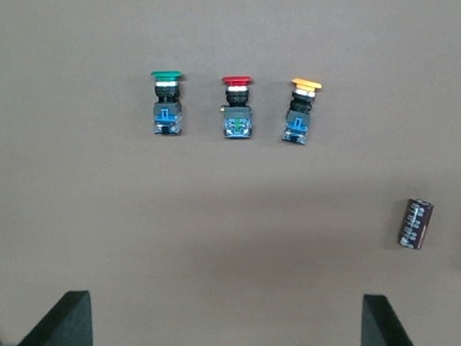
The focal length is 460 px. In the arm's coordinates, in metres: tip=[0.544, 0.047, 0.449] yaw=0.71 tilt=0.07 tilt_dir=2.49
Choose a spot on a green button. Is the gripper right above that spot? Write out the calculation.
Green button: at (166, 99)
Going straight down, the gripper lands at: (255, 166)
Gap right in the image ≈ -0.110 m
Gap up in the image ≈ 0.090 m
Image right, in the arm's axes = (cos(yaw), sin(yaw)) = (cos(0.71), sin(0.71)) = (0.758, 0.652)
Image up, in the arm's axes = (-sin(yaw), cos(yaw)) = (-0.652, 0.758)
Move = gap right · image right + gap up · image up = -0.110 · (0.758, 0.652) + 0.090 · (-0.652, 0.758) = (-0.142, -0.004) m
New position = tip + move = (0.544, 0.047) + (-0.142, -0.004) = (0.402, 0.043) m
Distance to move = √((-0.142)² + (-0.004)²) = 0.142 m
Lined up (within 0.02 m)? 0.142 ≥ 0.02, so no
